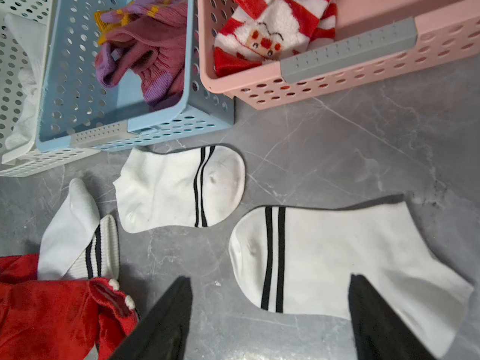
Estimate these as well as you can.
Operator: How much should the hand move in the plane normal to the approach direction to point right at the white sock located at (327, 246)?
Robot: Right 53 millimetres and down 77 millimetres.
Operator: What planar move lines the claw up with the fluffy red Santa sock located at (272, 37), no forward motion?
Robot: Right 6 millimetres and up 68 millimetres.
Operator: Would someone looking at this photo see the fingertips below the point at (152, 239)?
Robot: Yes.
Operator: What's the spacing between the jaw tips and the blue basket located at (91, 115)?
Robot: Approximately 328 millimetres.
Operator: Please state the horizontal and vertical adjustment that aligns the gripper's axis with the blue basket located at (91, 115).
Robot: Left 222 millimetres and down 25 millimetres.
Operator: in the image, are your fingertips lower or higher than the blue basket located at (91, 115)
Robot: Lower.
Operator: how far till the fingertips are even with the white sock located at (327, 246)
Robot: Approximately 92 millimetres.
